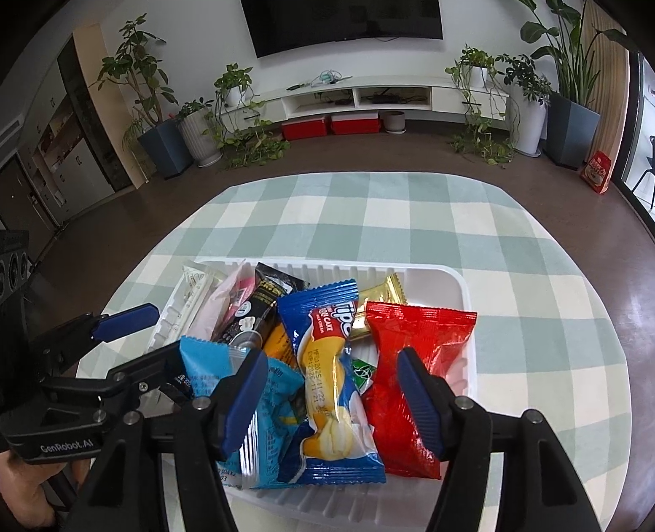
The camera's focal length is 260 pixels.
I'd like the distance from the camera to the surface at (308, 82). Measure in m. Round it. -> 1.56m.
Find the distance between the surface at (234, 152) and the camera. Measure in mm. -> That's 1835mm.
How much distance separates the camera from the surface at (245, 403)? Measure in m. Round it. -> Estimated at 0.08m.
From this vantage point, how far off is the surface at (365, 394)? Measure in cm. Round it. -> Somewhere near 14cm.
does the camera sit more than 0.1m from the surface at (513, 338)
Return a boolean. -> true
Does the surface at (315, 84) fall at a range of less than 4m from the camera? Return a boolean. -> true
